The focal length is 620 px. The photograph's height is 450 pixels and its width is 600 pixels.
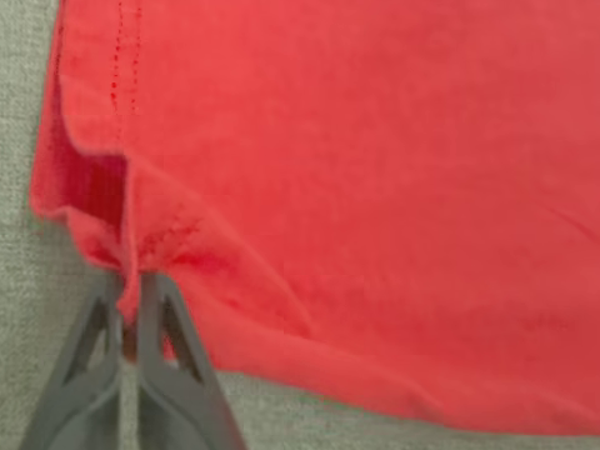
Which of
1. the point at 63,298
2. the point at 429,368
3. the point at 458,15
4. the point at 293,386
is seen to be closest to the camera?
the point at 63,298

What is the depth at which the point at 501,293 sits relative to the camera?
17.0cm

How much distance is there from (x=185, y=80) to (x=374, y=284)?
65mm

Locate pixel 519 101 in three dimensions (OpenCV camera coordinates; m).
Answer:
(0.060, -0.035, 0.196)

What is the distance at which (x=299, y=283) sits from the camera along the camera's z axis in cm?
14.3

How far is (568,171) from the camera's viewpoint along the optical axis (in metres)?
0.20

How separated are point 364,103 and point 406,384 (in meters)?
0.07

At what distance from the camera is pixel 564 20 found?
0.718 feet

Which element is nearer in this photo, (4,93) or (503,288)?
(4,93)

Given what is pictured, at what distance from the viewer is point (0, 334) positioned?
10.6cm

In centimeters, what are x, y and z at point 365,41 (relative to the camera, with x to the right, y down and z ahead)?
(1.7, -4.9, 17.5)

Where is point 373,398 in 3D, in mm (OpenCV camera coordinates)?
(15, 38, 142)

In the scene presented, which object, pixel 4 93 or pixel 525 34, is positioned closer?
pixel 4 93

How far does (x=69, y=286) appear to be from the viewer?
0.11 metres

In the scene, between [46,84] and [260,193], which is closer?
[46,84]

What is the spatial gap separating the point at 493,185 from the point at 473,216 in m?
0.01

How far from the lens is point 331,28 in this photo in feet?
0.56

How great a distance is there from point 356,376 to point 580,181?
0.320 ft

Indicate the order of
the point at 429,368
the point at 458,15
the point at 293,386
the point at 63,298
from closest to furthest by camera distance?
1. the point at 63,298
2. the point at 293,386
3. the point at 429,368
4. the point at 458,15

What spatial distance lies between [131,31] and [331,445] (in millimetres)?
103

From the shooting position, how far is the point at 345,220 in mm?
155

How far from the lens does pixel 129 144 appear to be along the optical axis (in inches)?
5.07
